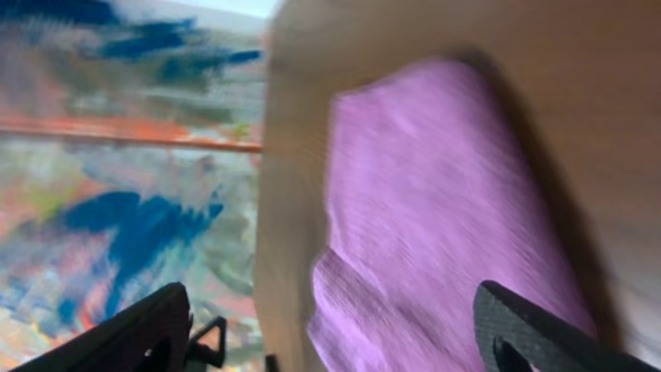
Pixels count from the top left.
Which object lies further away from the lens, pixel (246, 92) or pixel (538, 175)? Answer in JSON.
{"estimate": "pixel (246, 92)"}

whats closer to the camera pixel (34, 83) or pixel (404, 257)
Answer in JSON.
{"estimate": "pixel (404, 257)"}

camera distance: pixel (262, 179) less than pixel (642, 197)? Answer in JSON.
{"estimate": false}

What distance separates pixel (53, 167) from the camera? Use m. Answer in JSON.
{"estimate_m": 1.040}

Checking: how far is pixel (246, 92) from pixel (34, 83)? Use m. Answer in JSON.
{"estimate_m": 0.609}

